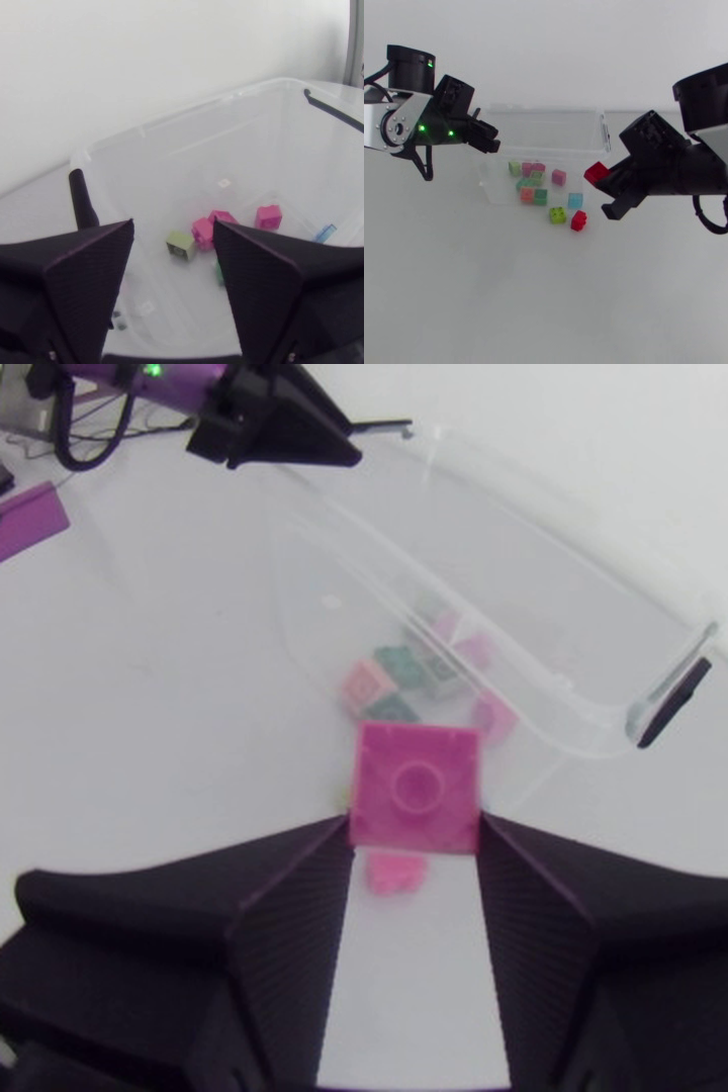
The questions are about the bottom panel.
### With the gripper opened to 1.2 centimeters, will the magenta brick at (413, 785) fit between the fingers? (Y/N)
N

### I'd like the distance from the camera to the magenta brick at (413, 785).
It's roughly 10.3 centimeters from the lens.

